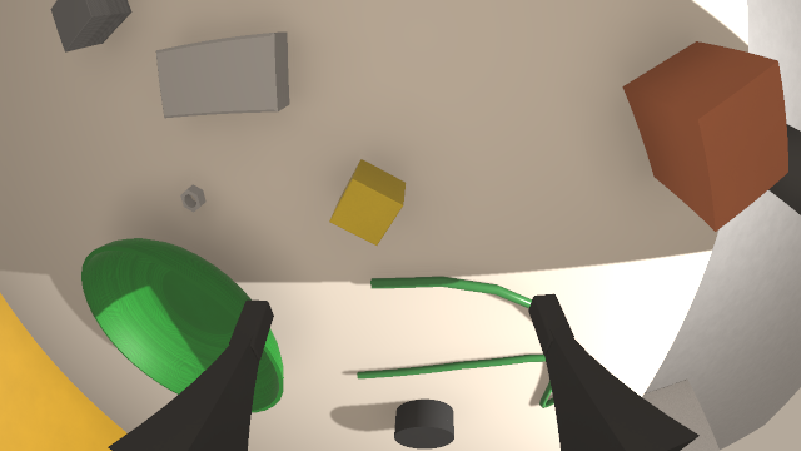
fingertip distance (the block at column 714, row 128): 128 millimeters
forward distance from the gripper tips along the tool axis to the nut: 89 millimeters
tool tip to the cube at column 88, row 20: 191 millimeters
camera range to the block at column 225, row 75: 125 millimeters
